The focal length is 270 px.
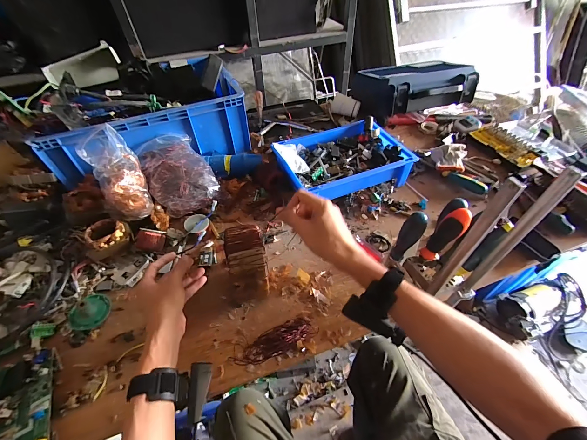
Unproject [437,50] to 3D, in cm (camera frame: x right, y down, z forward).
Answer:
(91.2, -107.5, 171.6)

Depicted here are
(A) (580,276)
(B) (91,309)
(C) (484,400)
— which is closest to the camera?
(C) (484,400)

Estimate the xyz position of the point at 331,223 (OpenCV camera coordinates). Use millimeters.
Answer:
(54, 5, 381)

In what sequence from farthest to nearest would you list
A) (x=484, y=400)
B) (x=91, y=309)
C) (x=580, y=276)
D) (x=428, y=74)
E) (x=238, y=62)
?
(x=580, y=276), (x=238, y=62), (x=428, y=74), (x=91, y=309), (x=484, y=400)

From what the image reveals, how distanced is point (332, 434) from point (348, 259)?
895 millimetres

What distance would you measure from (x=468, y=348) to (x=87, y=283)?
651 millimetres

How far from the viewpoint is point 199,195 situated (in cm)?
63.8

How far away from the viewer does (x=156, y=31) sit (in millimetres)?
874

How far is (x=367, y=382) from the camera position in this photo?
64.6cm

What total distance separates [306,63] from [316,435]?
1.526 metres

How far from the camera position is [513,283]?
116.6 centimetres

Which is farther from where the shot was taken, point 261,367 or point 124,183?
point 124,183

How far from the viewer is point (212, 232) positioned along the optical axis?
62.4 cm

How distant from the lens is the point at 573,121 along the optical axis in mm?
1449

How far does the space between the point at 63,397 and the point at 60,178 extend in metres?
0.464

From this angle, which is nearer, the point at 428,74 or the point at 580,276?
the point at 428,74

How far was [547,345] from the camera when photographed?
3.623ft

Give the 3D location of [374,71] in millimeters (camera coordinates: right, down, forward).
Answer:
(273, -503, 921)

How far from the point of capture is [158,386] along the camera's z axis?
32.4cm

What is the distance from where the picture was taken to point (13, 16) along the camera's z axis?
2.496 feet

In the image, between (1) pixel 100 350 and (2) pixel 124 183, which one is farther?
(2) pixel 124 183

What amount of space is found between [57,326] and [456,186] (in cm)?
92.7

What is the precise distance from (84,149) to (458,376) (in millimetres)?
781
